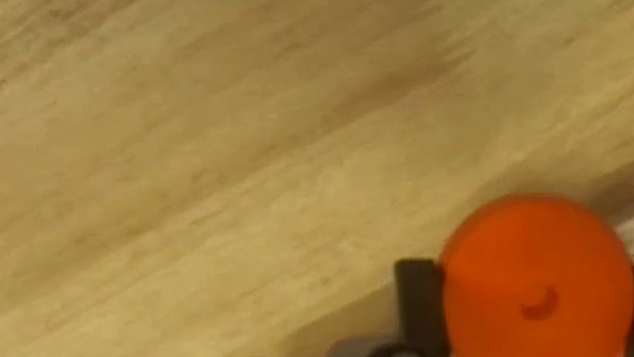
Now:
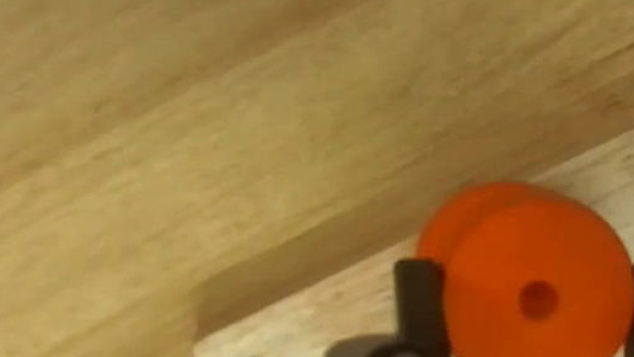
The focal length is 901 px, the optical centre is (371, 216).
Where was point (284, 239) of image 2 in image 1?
[367, 293]
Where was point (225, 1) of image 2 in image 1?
[312, 79]
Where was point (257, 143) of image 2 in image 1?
[342, 206]
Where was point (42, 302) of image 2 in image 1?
[145, 354]
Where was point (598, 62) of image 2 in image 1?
out of view
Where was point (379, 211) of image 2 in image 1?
hidden
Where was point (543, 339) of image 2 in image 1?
moved
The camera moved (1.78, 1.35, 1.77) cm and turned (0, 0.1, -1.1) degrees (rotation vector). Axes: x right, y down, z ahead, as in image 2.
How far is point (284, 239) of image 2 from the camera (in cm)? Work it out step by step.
Match in image 1: (367, 293)
Lens distortion: small
With the camera's turn undone = (367, 293) rotated by (0, -0.1, 1.1) degrees = (364, 293)
Disparity in x = 364 − 284 = 80 px
Pixels from centre = 364 − 371 = -7 px
Depth = (focal length × move right − pixels from centre × move ahead) / disparity = (901 × 1.78 − (-7) × 1.77) / 80 = (1603.78 − (-12.39)) / 80 = 1616.17 / 80 = 20.2 cm
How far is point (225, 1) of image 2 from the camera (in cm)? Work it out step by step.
Match in image 1: (312, 79)
Lens distortion: small
With the camera's turn undone = (312, 79) rotated by (0, -0.1, 1.1) degrees = (313, 78)
Disparity in x = 313 − 225 = 88 px
Pixels from centre = 313 − 371 = -58 px
Depth = (focal length × move right − pixels from centre × move ahead) / disparity = (901 × 1.78 − (-58) × 1.77) / 88 = (1603.78 − (-102.66)) / 88 = 1706.44 / 88 = 19.4 cm
